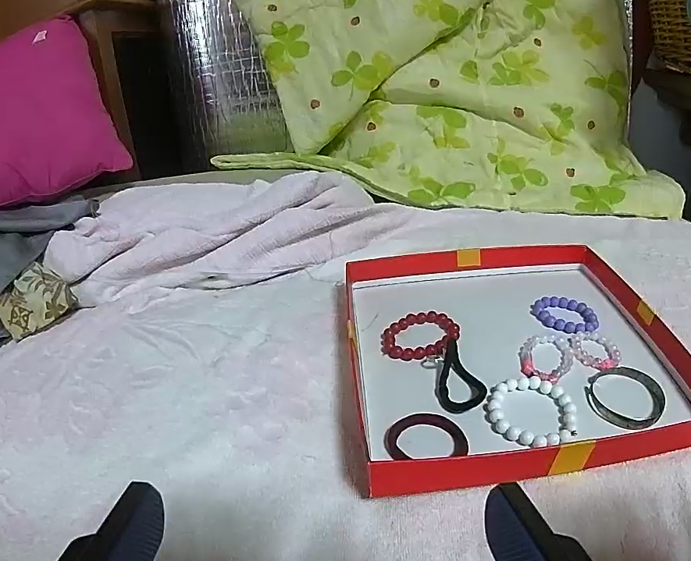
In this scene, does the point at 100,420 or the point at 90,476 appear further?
the point at 100,420

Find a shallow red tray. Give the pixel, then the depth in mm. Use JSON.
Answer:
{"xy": [548, 462], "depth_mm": 252}

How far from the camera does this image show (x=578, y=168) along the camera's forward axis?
2.581ft

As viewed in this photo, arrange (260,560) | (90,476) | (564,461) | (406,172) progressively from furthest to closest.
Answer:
(406,172) → (90,476) → (564,461) → (260,560)

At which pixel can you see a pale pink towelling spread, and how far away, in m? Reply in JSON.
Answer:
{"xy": [243, 419], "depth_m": 0.335}

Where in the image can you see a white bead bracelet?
(530,411)

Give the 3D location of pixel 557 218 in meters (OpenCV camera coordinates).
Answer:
(0.314, -0.102, 0.666)

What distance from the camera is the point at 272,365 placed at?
39.2 centimetres

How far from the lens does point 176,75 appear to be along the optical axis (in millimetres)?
979

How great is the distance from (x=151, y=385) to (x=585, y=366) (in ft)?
1.195

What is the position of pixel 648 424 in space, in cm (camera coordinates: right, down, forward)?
(21.8, 9.2, 28.0)

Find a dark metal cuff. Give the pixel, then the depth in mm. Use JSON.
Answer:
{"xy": [628, 399], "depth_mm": 306}

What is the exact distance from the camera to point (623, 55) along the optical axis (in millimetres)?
813

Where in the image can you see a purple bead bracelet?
(565, 314)

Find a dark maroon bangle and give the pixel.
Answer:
[427,438]

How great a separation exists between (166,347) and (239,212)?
221 millimetres

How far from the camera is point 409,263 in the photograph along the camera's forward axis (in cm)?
48.6

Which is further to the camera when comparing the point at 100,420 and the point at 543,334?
the point at 543,334

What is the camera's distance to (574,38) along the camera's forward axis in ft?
2.726

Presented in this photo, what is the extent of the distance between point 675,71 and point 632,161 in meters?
0.222

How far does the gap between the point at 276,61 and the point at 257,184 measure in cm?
40.2

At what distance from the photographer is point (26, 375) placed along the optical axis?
16.63 inches

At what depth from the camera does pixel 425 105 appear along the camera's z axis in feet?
2.831
